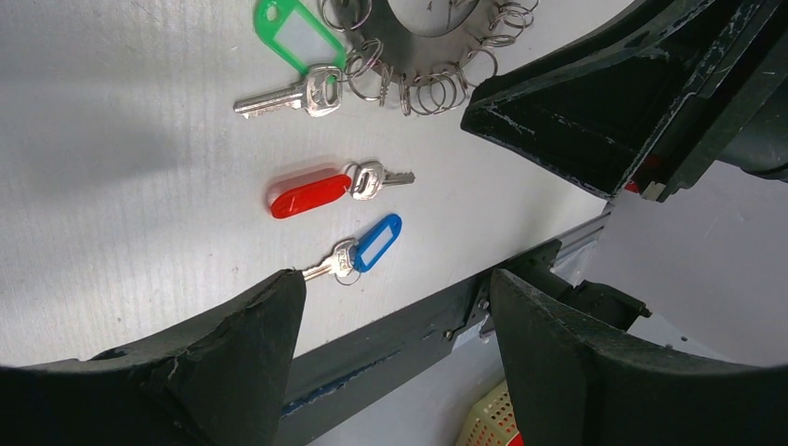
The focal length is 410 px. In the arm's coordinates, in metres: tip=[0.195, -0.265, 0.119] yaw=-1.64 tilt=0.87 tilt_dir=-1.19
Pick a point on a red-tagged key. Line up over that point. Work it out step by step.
Red-tagged key: pixel (316, 194)
Where the gripper would land: (277, 206)
Error right in the image ≈ 0.021 m
Error up in the image ≈ -0.001 m
Image right, in the arm's axes = (cos(yaw), sin(yaw)) = (cos(-1.64), sin(-1.64)) = (-0.069, -0.998)
Image up, in the arm's axes = (-sin(yaw), cos(yaw)) = (0.998, -0.069)
Move = error right × image right + error up × image up = 0.021 × (-0.069, -0.998) + (-0.001) × (0.998, -0.069) = (-0.002, -0.021) m
Goal = tip + move = (0.195, -0.265) + (-0.002, -0.021) = (0.193, -0.286) m
Length of the move = √((-0.002)² + (-0.021)²) = 0.021 m
Already lined up (within 0.02 m)? 0.021 ≥ 0.02, so no
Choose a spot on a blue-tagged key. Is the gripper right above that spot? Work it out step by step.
Blue-tagged key: pixel (378, 239)
Where the gripper would land: (277, 206)
Error right in the image ≈ 0.068 m
Error up in the image ≈ -0.051 m
Image right, in the arm's axes = (cos(yaw), sin(yaw)) = (cos(-1.64), sin(-1.64)) = (-0.069, -0.998)
Image up, in the arm's axes = (-sin(yaw), cos(yaw)) = (0.998, -0.069)
Move = error right × image right + error up × image up = 0.068 × (-0.069, -0.998) + (-0.051) × (0.998, -0.069) = (-0.056, -0.064) m
Goal = tip + move = (0.195, -0.265) + (-0.056, -0.064) = (0.139, -0.329) m
Length of the move = √((-0.056)² + (-0.064)²) = 0.085 m
Lined up (within 0.02 m)? 0.085 ≥ 0.02, so no
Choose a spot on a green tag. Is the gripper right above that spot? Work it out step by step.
Green tag: pixel (291, 32)
Where the gripper would land: (277, 206)
Error right in the image ≈ 0.014 m
Error up in the image ≈ 0.076 m
Image right, in the arm's axes = (cos(yaw), sin(yaw)) = (cos(-1.64), sin(-1.64)) = (-0.069, -0.998)
Image up, in the arm's axes = (-sin(yaw), cos(yaw)) = (0.998, -0.069)
Move = error right × image right + error up × image up = 0.014 × (-0.069, -0.998) + 0.076 × (0.998, -0.069) = (0.075, -0.019) m
Goal = tip + move = (0.195, -0.265) + (0.075, -0.019) = (0.270, -0.284) m
Length of the move = √(0.075² + (-0.019)²) = 0.077 m
Lined up (within 0.02 m)? 0.077 ≥ 0.02, so no
